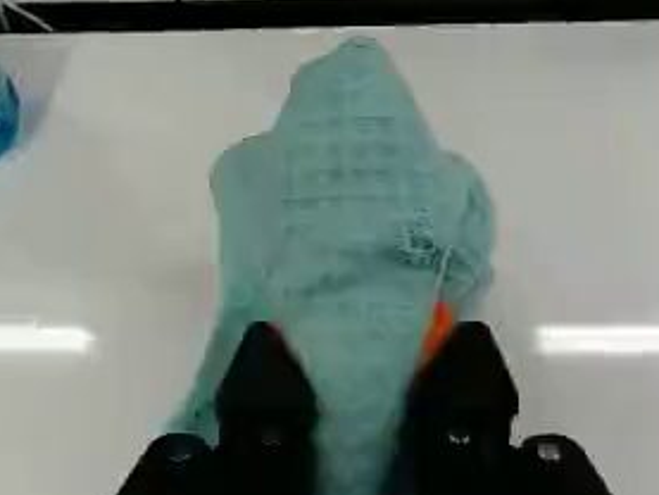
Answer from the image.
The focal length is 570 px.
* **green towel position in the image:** (353, 177)
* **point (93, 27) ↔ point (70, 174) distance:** 139 mm
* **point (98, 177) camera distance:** 332 mm
